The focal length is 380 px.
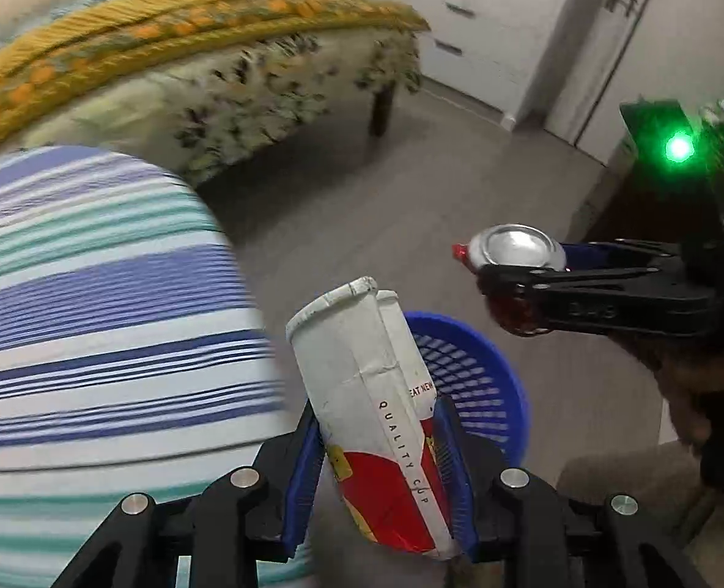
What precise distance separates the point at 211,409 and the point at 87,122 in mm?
529

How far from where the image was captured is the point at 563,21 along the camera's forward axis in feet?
3.851

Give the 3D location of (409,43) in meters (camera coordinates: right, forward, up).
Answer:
(0.136, 0.987, 0.794)

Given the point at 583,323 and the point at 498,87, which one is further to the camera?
the point at 498,87

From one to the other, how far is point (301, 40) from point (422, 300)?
0.655m

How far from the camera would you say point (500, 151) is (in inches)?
56.31

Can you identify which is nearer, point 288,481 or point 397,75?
point 288,481

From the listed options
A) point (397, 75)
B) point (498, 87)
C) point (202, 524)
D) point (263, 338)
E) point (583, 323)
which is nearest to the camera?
point (202, 524)

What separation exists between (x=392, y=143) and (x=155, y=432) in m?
1.300

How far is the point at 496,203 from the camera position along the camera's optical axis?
3.816ft

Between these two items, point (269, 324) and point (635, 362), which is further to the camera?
point (635, 362)

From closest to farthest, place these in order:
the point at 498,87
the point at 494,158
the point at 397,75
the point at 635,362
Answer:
the point at 635,362 → the point at 397,75 → the point at 494,158 → the point at 498,87

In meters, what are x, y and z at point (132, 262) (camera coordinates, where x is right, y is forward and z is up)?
(-0.143, 0.201, 0.022)

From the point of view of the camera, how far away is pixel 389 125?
1.374 m

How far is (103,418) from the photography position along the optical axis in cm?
14.0

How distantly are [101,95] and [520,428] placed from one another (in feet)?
2.518

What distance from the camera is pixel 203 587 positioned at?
0.044 metres

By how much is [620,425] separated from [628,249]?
77.8 centimetres

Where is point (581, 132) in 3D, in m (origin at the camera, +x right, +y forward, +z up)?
(1.182, 1.669, 0.915)

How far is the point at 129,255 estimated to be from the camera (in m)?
0.205

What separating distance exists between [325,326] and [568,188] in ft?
5.286

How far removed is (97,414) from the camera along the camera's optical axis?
14.1cm

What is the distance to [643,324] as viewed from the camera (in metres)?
0.121
